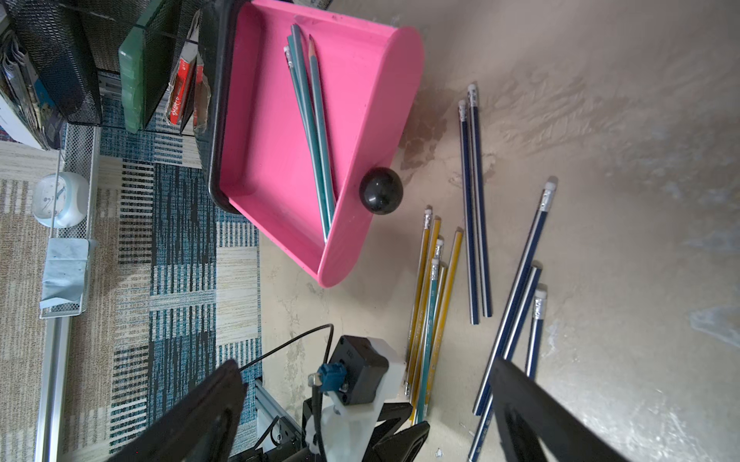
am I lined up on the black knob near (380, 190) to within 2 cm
no

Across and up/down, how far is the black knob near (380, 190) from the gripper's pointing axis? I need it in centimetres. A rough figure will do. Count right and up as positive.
(1, 3)

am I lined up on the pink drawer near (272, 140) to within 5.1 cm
no

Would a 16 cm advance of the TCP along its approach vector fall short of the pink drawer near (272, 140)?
yes

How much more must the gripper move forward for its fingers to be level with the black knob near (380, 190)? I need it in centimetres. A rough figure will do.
10

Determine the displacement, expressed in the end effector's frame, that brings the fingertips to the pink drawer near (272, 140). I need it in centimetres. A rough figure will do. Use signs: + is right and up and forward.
(-10, 4, 22)

